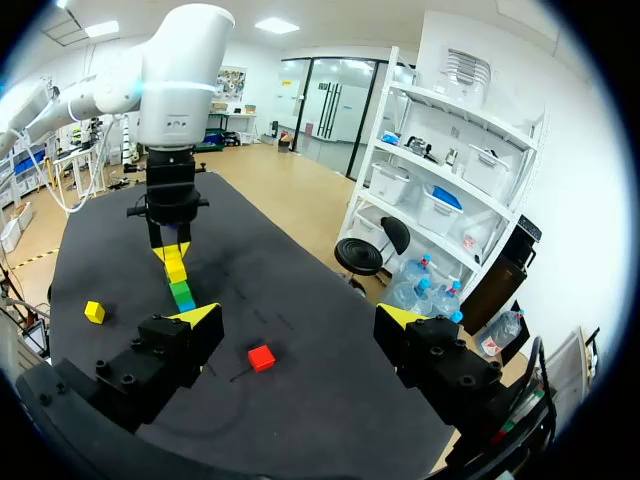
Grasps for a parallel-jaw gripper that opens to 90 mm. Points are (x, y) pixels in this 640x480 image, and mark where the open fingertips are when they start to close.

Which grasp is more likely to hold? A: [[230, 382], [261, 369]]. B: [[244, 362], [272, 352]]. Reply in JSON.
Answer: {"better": "B", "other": "finger_hits_object"}

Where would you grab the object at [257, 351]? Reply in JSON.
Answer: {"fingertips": [[245, 367], [275, 355]]}

